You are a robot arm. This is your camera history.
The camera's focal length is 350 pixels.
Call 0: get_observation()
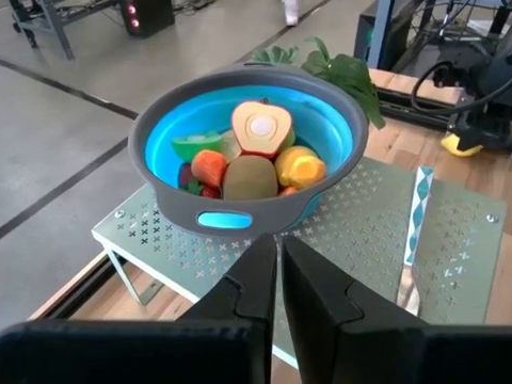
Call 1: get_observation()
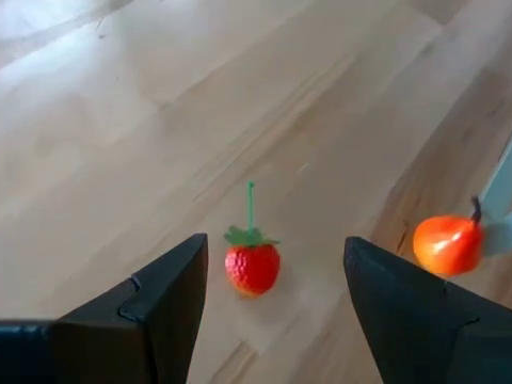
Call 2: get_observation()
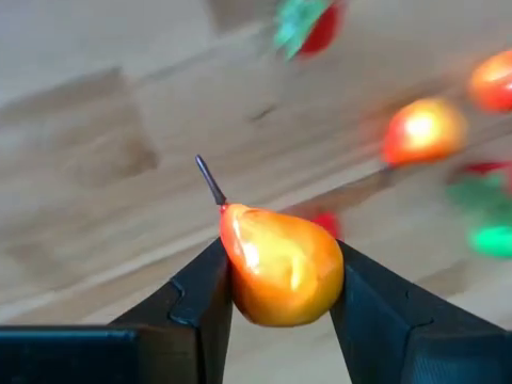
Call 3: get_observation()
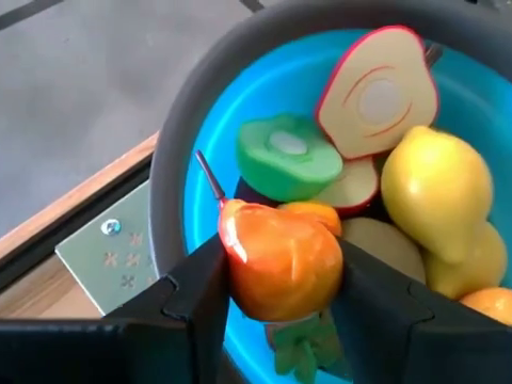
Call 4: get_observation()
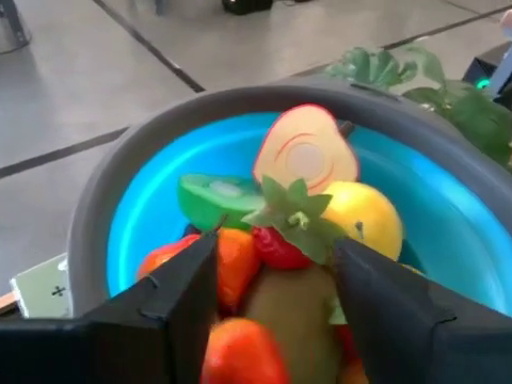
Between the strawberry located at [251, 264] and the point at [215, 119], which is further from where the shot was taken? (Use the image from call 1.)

point at [215, 119]

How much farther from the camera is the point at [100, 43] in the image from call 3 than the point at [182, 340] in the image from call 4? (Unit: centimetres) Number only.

135.2

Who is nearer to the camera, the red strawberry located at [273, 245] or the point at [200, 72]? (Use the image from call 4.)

red strawberry located at [273, 245]

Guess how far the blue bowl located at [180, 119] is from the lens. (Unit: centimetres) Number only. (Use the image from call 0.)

33.9

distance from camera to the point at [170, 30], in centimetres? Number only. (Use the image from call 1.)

23.9

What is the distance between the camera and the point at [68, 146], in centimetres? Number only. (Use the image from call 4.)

174.5

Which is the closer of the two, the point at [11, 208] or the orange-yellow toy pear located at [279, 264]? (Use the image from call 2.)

orange-yellow toy pear located at [279, 264]

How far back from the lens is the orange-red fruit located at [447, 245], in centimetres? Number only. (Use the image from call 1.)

17.0

